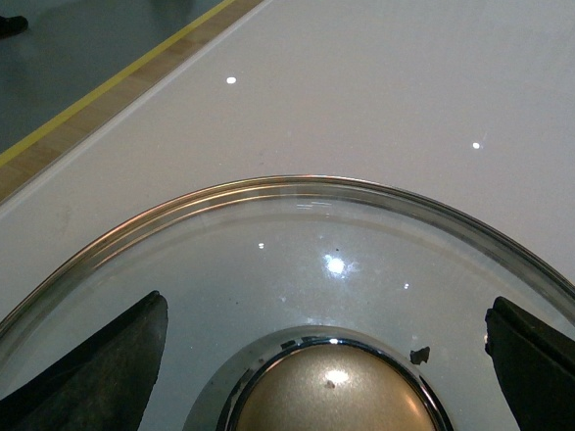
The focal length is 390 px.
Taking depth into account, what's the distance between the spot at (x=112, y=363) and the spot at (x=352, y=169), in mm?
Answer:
About 160 millimetres.
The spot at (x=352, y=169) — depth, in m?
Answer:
About 0.210 metres.
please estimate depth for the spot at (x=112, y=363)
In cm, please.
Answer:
About 7.5 centimetres.
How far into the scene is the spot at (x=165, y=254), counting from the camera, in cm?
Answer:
About 17.3 centimetres.
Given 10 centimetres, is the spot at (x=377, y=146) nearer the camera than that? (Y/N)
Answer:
N.
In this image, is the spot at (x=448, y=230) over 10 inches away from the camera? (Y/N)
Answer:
N.
